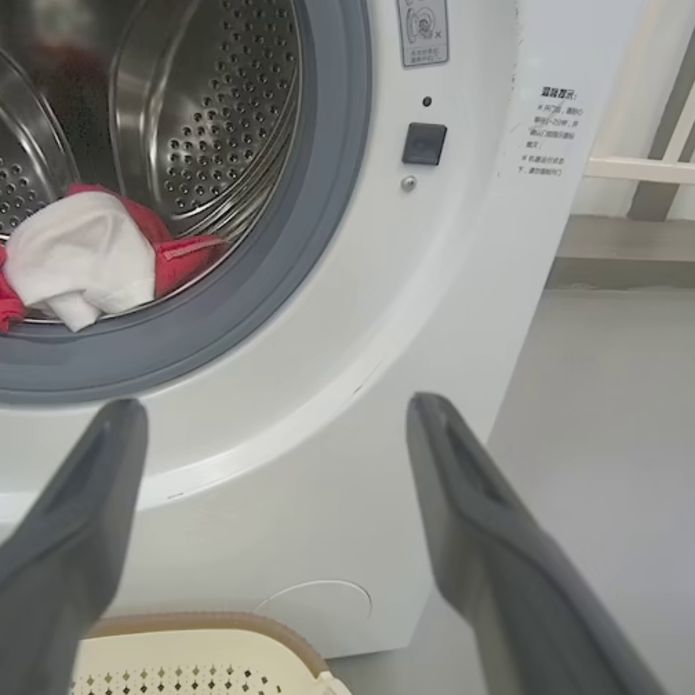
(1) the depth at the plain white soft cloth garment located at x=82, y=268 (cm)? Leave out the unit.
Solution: 42.9
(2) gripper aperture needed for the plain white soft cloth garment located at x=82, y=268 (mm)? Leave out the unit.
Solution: 87
